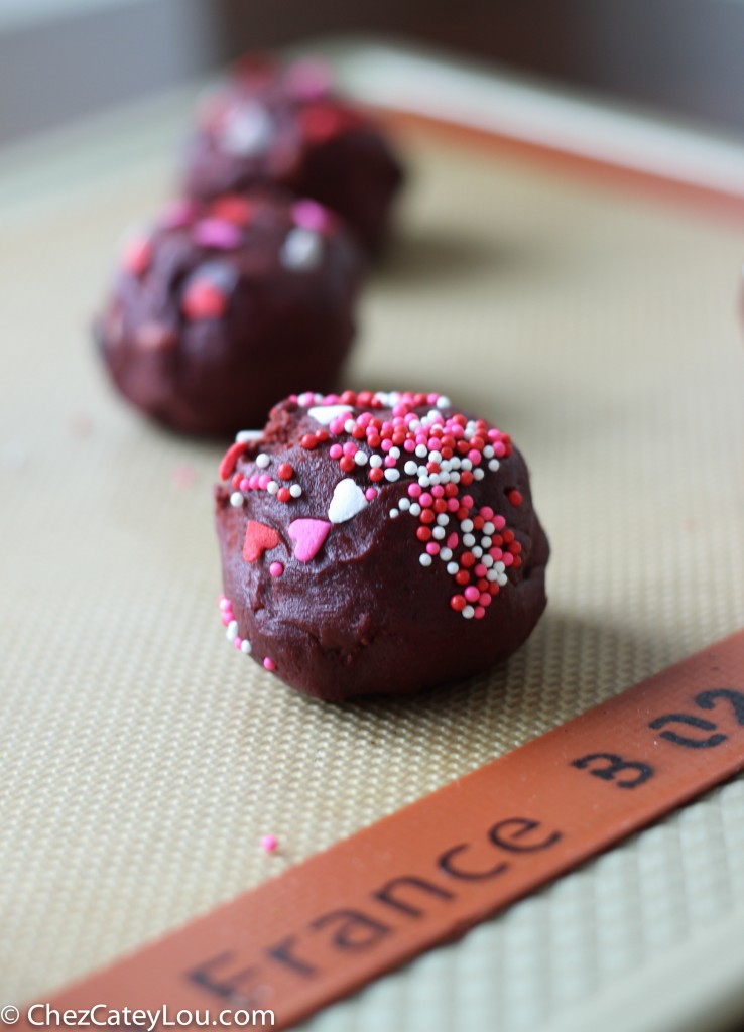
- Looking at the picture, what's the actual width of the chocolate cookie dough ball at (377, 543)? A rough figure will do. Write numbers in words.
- Four centimetres.
